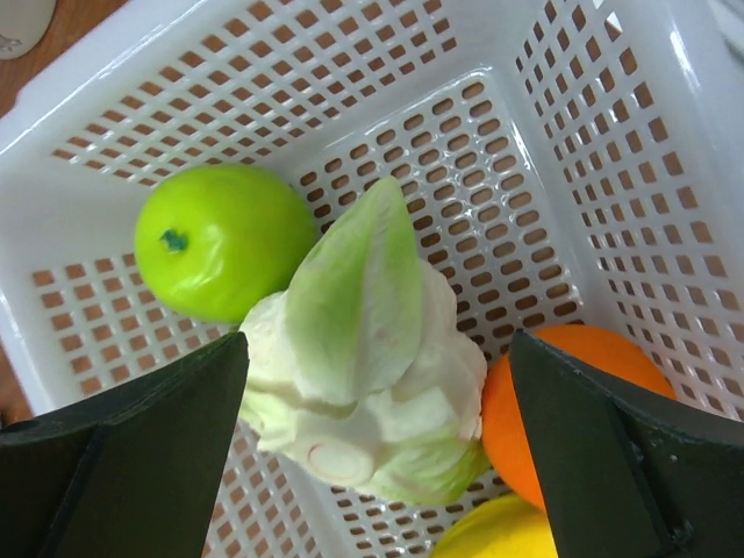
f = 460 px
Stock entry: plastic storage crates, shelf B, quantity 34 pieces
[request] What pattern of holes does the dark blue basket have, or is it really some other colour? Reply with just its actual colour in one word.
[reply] White
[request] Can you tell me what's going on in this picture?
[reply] The camera looks down into a white plastic basket with rows of holes, holding a few colourful produce items. A pale green leafy piece sits in the middle, with a round green fruit on one side and orange and yellow ones on the other. Two dark gripper fingers reach in from the lower edges of the view.
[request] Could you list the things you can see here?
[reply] I can see a basket with holes, a green apple-like fruit, a pale leafy cabbage-like item, an orange round fruit, part of something yellow, and two dark gripper fingers.
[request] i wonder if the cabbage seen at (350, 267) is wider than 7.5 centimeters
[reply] yes
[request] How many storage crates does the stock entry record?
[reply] The stock entry records 34 pieces.
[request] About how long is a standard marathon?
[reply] A standard marathon is about 42.2 kilometres long.
